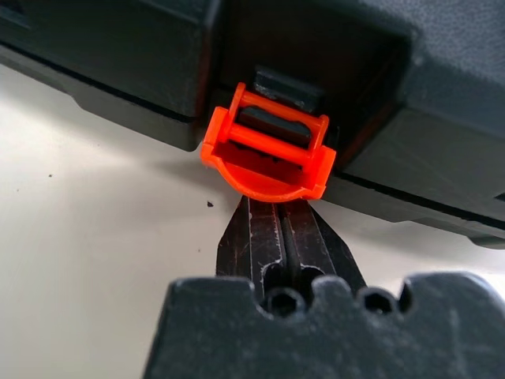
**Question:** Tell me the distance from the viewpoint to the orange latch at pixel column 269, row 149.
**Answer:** Approx. 6.9 centimeters

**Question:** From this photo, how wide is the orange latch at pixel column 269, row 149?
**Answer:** Approx. 2.7 centimeters

